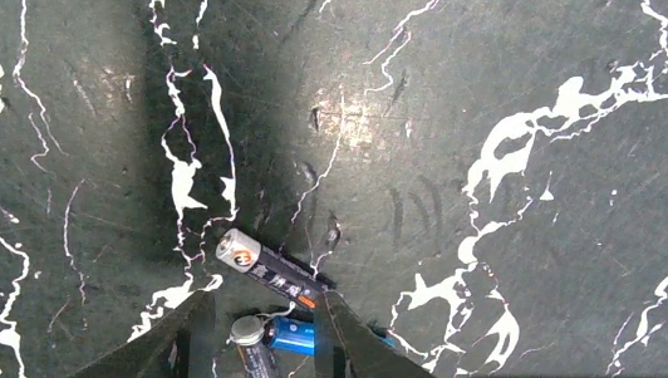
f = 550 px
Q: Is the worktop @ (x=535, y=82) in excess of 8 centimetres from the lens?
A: Yes.
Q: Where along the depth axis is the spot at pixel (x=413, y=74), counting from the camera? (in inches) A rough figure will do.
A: 6 inches.
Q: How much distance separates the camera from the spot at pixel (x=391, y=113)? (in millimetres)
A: 152 millimetres.
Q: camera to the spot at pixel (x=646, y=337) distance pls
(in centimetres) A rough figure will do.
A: 21 centimetres.
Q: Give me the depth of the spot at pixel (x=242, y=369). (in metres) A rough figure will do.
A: 0.19 metres.
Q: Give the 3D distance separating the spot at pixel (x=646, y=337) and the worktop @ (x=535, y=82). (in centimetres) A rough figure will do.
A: 12 centimetres.
